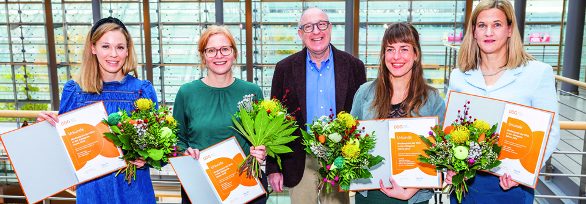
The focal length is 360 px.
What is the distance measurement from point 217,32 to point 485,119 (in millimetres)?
1456

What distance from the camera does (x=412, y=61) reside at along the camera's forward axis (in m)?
1.87

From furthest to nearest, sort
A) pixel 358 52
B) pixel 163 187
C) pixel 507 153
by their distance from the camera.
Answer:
pixel 358 52 > pixel 163 187 > pixel 507 153

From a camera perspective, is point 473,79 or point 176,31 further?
point 176,31

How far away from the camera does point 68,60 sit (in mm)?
12539

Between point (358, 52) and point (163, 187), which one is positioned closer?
point (163, 187)

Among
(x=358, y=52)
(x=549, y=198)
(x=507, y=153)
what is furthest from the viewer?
(x=358, y=52)

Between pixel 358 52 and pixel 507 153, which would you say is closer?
pixel 507 153

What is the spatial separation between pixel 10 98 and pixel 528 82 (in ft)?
51.0

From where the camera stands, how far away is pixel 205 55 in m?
2.08

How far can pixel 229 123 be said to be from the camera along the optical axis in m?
2.01

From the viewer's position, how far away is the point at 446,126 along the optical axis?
172cm

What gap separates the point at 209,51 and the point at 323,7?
977 centimetres

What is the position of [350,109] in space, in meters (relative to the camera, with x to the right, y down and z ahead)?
(0.36, 0.05, 2.30)

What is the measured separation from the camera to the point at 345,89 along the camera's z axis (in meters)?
2.29

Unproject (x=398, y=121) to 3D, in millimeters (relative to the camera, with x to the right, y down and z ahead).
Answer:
(517, 97, 1771)

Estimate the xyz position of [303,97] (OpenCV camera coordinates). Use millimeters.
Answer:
(68, -29, 2295)

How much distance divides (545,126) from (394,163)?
0.66 metres

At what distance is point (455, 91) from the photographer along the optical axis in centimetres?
174

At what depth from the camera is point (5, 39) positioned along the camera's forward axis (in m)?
12.4

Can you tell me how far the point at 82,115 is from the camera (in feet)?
6.00

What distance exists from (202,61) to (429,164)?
4.49 ft

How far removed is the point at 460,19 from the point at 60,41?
13.0m
